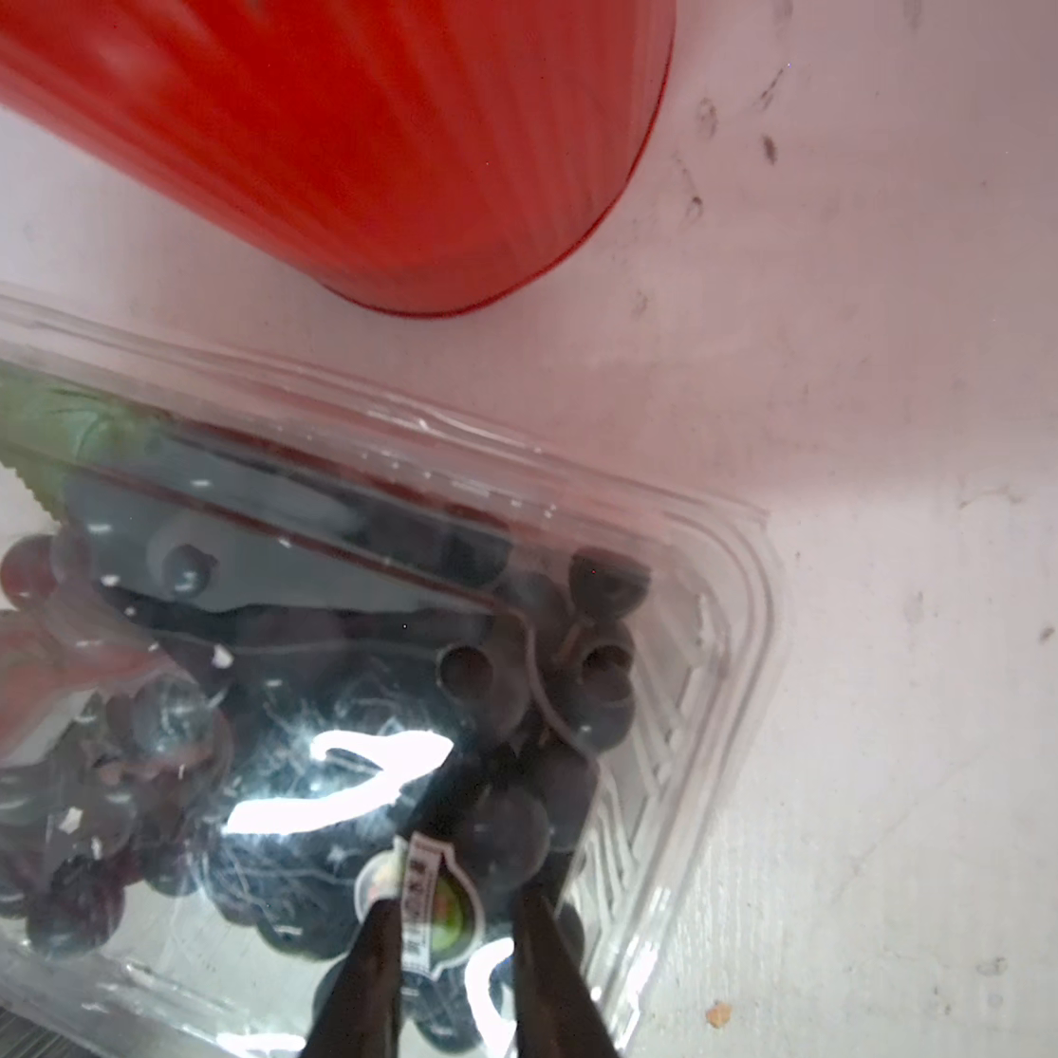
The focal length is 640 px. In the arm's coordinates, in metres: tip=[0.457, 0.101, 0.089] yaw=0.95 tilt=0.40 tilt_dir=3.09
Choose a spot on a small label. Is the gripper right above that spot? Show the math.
Small label: at (421, 902)
Where the gripper would land: (483, 883)
Error right in the image ≈ -0.010 m
Error up in the image ≈ -0.003 m
Image right, in the arm's axes = (cos(yaw), sin(yaw)) = (cos(0.95), sin(0.95)) = (0.582, 0.813)
Image up, in the arm's axes = (-sin(yaw), cos(yaw)) = (-0.813, 0.582)
Move = error right × image right + error up × image up = -0.010 × (0.582, 0.813) + (-0.003) × (-0.813, 0.582) = (-0.003, -0.010) m
Target = tip + move = (0.457, 0.101) + (-0.003, -0.010) = (0.454, 0.091) m
Length of the move = √((-0.003)² + (-0.010)²) = 0.010 m
Lined up (within 0.02 m)? 0.010 < 0.02, so yes
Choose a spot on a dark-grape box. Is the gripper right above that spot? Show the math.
Dark-grape box: at (174, 640)
Where the gripper would land: (483, 883)
Error right in the image ≈ -0.058 m
Error up in the image ≈ 0.035 m
Image right, in the arm's axes = (cos(yaw), sin(yaw)) = (cos(0.95), sin(0.95)) = (0.582, 0.813)
Image up, in the arm's axes = (-sin(yaw), cos(yaw)) = (-0.813, 0.582)
Move = error right × image right + error up × image up = -0.058 × (0.582, 0.813) + 0.035 × (-0.813, 0.582) = (-0.062, -0.027) m
Target = tip + move = (0.457, 0.101) + (-0.062, -0.027) = (0.395, 0.074) m
Length of the move = √((-0.062)² + (-0.027)²) = 0.068 m
Lined up (within 0.02 m)? 0.068 ≥ 0.02, so no
